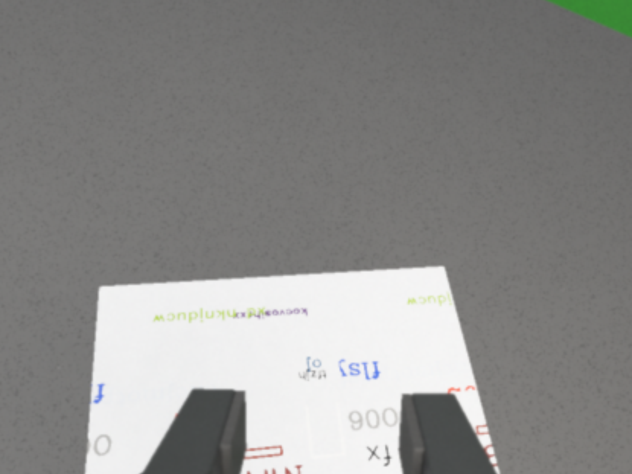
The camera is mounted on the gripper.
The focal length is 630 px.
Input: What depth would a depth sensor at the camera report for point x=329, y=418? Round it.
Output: approx. 34 cm
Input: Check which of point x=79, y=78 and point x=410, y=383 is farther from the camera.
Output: point x=79, y=78
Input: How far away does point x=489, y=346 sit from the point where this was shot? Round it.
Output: approx. 37 cm
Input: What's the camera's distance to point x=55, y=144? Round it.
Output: approx. 44 cm
